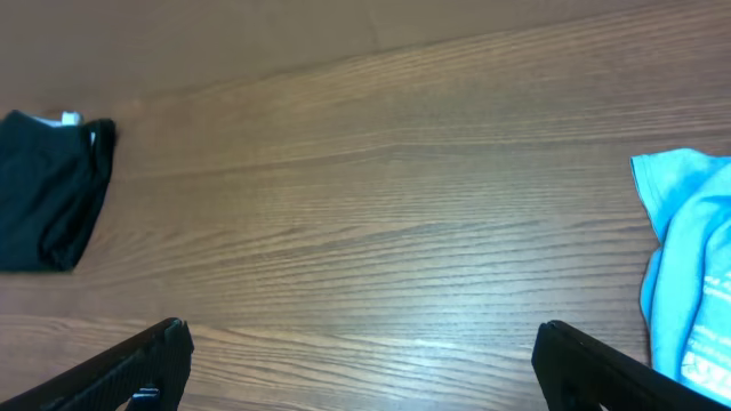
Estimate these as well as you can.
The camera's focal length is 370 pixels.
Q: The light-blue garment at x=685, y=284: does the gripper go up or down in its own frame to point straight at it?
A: Down
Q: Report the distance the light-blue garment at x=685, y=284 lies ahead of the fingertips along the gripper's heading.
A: 16.6 cm
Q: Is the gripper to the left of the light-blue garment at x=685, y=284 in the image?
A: Yep
